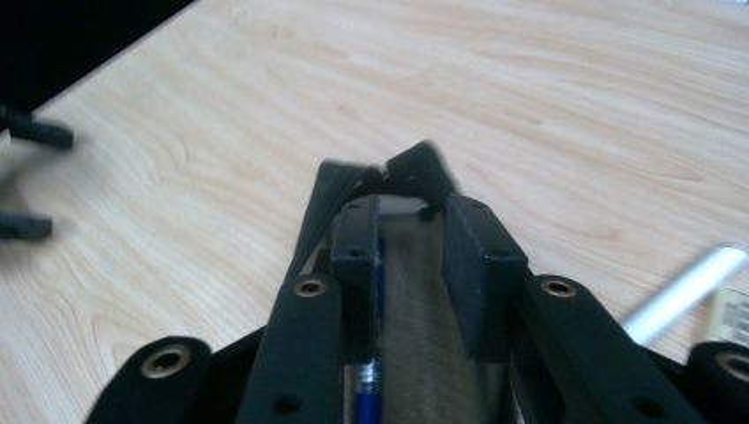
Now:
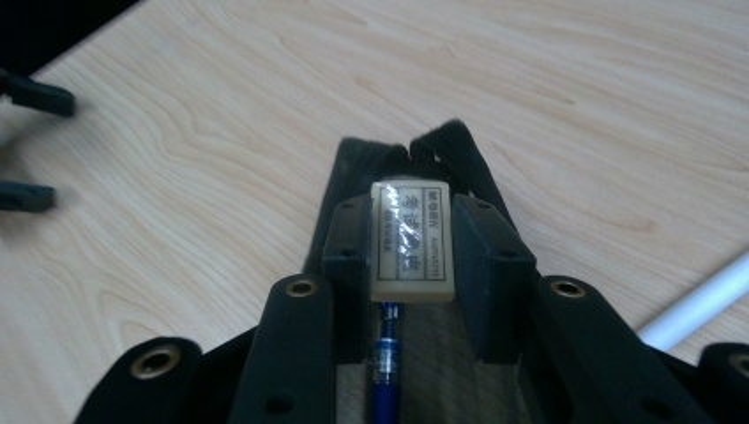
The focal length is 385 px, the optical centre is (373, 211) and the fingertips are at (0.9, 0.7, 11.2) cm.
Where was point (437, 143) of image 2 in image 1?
[411, 163]
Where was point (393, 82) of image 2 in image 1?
[373, 108]
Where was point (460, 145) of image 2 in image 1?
[433, 164]
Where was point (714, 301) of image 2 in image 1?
[677, 302]
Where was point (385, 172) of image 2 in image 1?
[362, 191]
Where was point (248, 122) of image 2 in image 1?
[237, 150]
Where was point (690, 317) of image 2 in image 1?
[656, 319]
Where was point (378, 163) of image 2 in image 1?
[355, 182]
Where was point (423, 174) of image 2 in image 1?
[399, 191]
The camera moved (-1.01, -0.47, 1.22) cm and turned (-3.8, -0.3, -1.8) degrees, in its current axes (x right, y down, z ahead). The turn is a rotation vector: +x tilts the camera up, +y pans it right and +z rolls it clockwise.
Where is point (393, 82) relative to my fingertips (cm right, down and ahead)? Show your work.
Match in image 1: (373, 108)
Lens distortion: small
Without the rotation = (373, 108) rotated by (3.8, 0.3, 1.8) degrees = (379, 80)
Disparity in x = 379 - 393 = -14 px
Pixels from centre = 379 - 373 = 6 px
Depth = (focal length * move right - pixels from centre * move ahead) / disparity = (385 * (-1.01) - 6 * 1.22) / (-14) = (-388.85 - 7.32) / (-14) = -396.17 / (-14) = 28.3 cm
Right of the camera = (x - centre x) * depth / focal length = (393 - 373) * 28.3 / 385 = 1.5 cm
Down from the camera = (y - centre y) * depth / focal length = (82 - 211) * 28.3 / 385 = -9.5 cm
From the fingertips = (right, down, depth) - fingertips = (1.5, -9.5, 28.3) - (0.9, 0.7, 11.2) = (0.6, -10.2, 17.1) cm
Between the fingers? no
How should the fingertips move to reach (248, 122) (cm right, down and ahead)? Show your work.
Match in image 1: (237, 150)
Lens distortion: small
Without the rotation = (237, 150) rotated by (3.8, 0.3, 1.8) degrees = (240, 119)
Disparity in x = 240 - 248 = -8 px, too small to triangulate
Estimated depth: about 28.7 cm
Right of the camera = (x - centre x) * depth / focal length = (248 - 373) * 28.7 / 385 = -9.3 cm
Down from the camera = (y - centre y) * depth / focal length = (122 - 211) * 28.7 / 385 = -6.6 cm
From the fingertips = (right, down, depth) - fingertips = (-9.3, -6.6, 28.7) - (0.9, 0.7, 11.2) = (-10.2, -7.3, 17.5) cm
Between the fingers? no
